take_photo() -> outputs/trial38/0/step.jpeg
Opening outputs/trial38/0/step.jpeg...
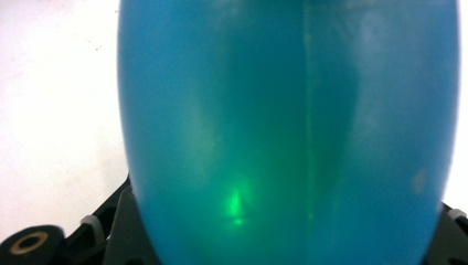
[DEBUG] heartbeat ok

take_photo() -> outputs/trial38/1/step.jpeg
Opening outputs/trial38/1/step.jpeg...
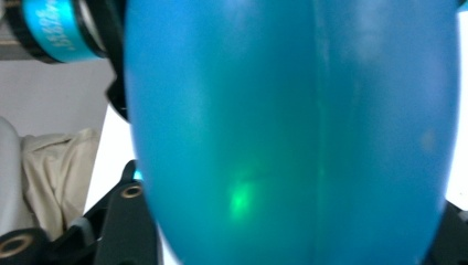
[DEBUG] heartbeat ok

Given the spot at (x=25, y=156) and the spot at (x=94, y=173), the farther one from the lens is the spot at (x=25, y=156).
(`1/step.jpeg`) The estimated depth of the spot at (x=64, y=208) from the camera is thirty-seven centimetres.
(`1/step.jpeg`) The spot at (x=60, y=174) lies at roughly thirty-seven centimetres from the camera.
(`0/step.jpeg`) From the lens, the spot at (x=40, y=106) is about twenty-two centimetres away.
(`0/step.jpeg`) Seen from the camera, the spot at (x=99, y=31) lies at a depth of twenty-five centimetres.
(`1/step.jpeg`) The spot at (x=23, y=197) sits thirty-five centimetres from the camera.
